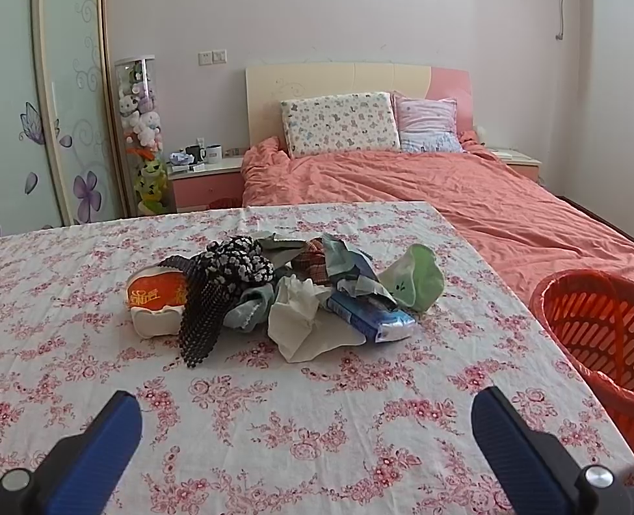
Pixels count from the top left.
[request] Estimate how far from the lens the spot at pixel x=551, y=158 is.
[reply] 2842 millimetres
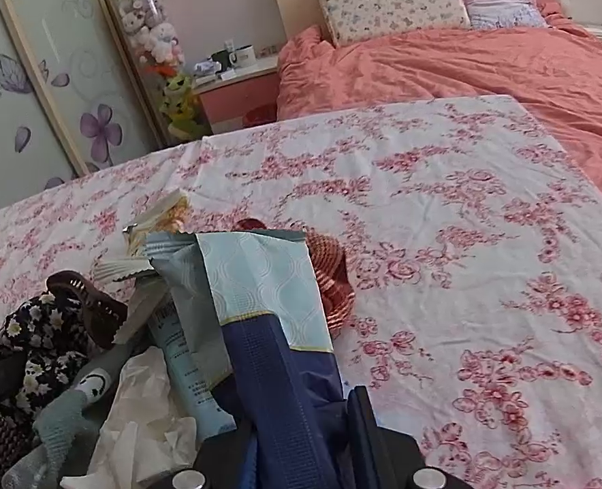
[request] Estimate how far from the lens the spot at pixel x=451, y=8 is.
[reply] 1665 millimetres
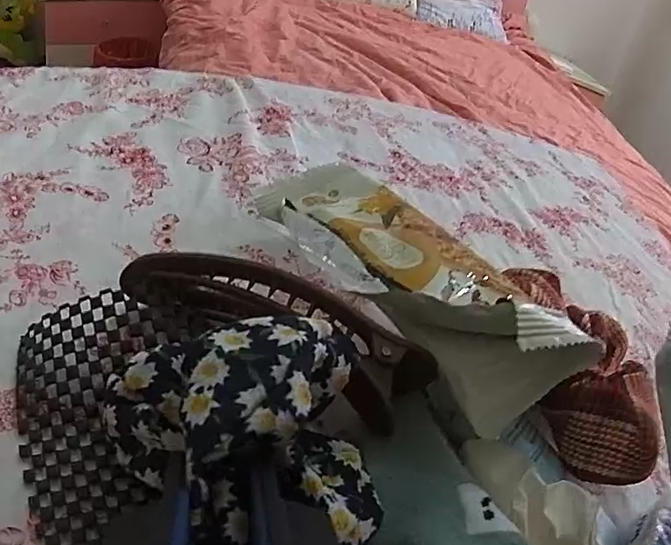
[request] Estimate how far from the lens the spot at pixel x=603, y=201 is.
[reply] 400 millimetres
